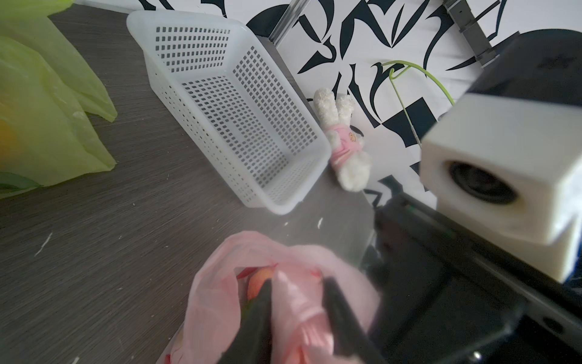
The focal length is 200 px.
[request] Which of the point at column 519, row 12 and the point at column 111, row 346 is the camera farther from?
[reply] the point at column 519, row 12
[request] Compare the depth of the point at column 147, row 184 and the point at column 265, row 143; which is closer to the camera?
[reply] the point at column 147, row 184
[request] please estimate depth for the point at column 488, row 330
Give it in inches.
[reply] around 2.9 inches
